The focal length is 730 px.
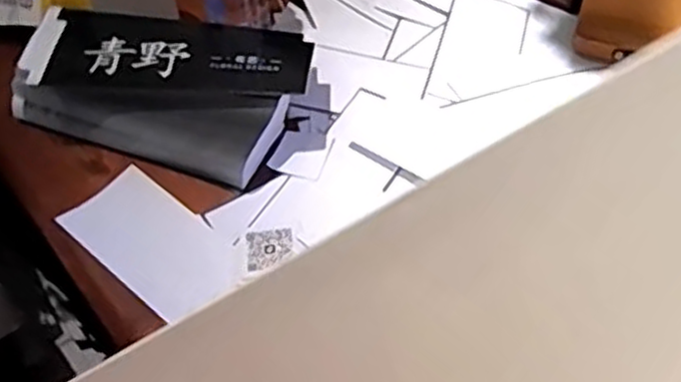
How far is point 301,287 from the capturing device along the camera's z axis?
190 mm

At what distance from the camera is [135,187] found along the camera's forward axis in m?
0.591

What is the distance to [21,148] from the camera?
0.624 meters

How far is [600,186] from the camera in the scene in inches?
7.45

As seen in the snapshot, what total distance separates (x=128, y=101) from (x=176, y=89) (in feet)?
0.128

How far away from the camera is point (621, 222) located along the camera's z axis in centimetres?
19.5

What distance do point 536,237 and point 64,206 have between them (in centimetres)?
45.5

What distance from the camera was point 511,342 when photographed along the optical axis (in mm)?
204

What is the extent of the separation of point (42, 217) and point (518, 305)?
45.5 cm

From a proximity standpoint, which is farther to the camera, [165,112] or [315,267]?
[165,112]

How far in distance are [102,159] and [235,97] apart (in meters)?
0.129

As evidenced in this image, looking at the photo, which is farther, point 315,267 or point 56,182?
point 56,182

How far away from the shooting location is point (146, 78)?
1.862 ft

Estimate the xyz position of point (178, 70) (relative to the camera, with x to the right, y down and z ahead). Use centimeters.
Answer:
(-12.5, -9.4, 57.0)

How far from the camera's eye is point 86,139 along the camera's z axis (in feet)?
1.976

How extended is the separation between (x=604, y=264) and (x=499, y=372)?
0.139ft

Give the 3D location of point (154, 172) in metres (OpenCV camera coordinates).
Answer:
(-0.149, -0.016, 0.597)

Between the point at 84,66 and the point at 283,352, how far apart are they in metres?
0.435

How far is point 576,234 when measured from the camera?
0.195m

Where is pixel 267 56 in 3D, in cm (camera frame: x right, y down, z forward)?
(-5.7, -10.6, 57.5)
